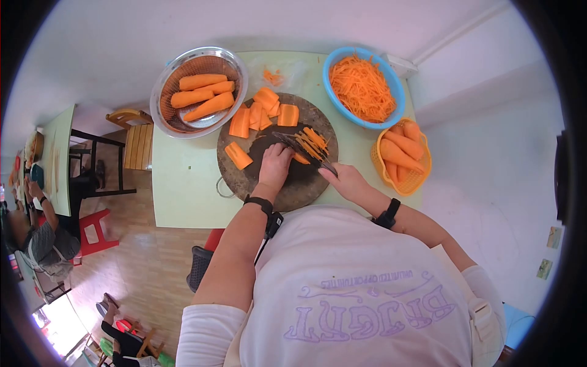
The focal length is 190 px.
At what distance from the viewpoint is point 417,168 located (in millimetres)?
518

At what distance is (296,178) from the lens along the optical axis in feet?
1.704

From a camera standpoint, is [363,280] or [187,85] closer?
[363,280]

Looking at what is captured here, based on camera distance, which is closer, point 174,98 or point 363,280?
point 363,280

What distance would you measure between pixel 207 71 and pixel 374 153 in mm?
606

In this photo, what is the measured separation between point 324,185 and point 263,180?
0.578 feet

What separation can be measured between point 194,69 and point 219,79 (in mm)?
103

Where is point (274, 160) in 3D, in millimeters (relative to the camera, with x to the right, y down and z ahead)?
(-21, -41, 447)

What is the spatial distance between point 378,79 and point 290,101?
29.6 cm

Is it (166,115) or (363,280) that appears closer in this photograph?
(363,280)

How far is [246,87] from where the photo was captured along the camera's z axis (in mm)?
446

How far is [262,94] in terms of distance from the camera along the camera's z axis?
0.493 m

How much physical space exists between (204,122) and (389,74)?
0.630 meters

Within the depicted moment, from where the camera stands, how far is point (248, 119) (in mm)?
487

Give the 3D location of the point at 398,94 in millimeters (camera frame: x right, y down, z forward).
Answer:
(381, -275, 493)

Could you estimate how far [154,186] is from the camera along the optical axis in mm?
498

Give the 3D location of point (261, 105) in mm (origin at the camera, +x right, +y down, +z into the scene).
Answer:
(-60, -202, 493)

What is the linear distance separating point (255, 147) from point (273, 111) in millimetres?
114

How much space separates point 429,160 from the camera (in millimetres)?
520

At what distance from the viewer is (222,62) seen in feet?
1.566

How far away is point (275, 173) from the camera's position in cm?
45.5
